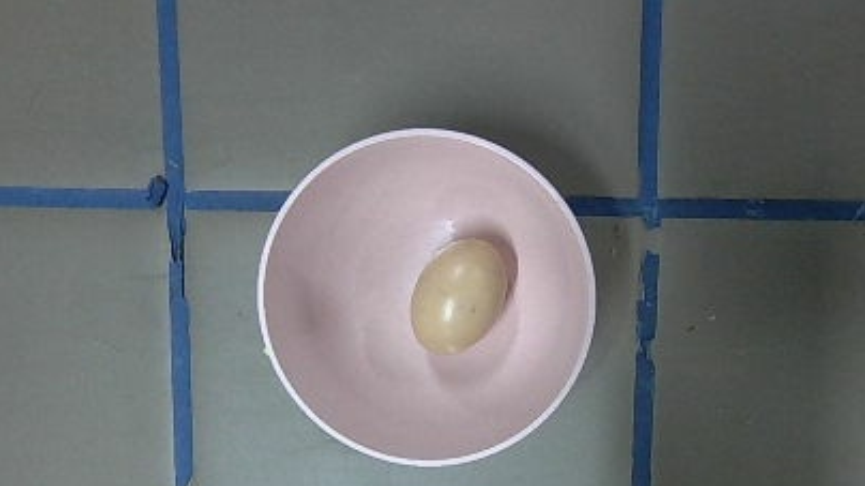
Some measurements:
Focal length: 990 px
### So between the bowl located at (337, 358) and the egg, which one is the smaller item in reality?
egg

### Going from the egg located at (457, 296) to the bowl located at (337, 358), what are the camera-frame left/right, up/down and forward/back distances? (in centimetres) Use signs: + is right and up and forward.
[-5.9, -2.9, 1.2]

